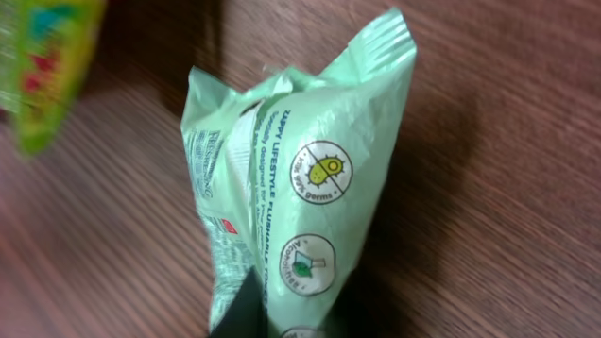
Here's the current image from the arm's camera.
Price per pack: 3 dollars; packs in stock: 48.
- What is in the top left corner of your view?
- Blurry yellow-green and red item
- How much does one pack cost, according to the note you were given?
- One pack costs 3 dollars.
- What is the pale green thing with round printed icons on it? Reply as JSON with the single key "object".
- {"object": "packet of flushable wipes"}
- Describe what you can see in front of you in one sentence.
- A crinkled mint-green packet printed with text and round icons lies on a brown wood-grain surface, with a blurry yellow-green and red item at the upper left.
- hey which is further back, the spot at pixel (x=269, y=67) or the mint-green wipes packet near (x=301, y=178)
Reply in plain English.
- My answer is the spot at pixel (x=269, y=67).
